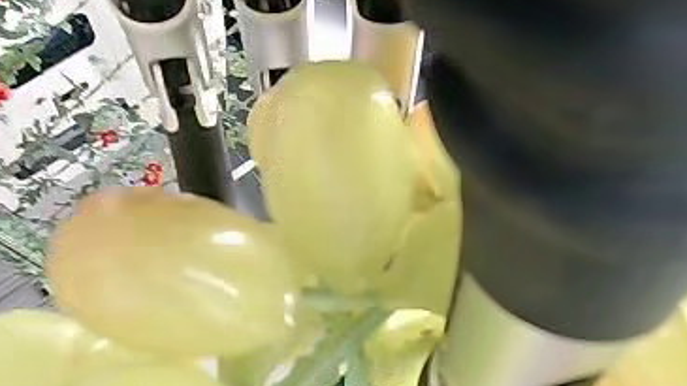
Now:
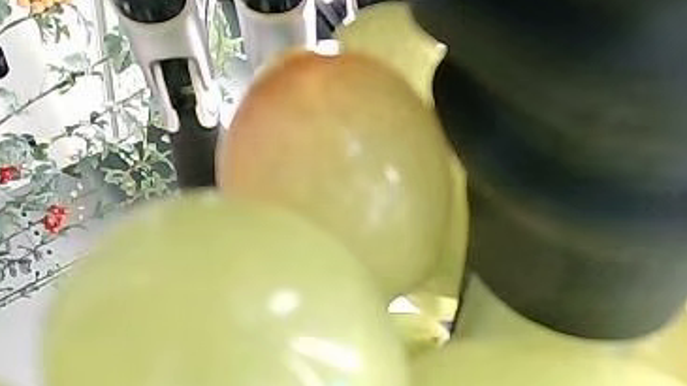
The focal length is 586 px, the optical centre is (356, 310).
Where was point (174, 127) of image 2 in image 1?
on the gripper
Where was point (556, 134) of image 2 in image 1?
on the gripper
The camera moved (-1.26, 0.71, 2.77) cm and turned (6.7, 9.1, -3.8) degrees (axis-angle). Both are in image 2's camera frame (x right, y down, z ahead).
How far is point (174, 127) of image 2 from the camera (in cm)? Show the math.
In image 1: it moves with the camera, so can't triangulate
Depth by eye ≈ 14.2 cm
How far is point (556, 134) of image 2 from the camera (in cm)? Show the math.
In image 1: it moves with the camera, so can't triangulate
Depth by eye ≈ 5.7 cm
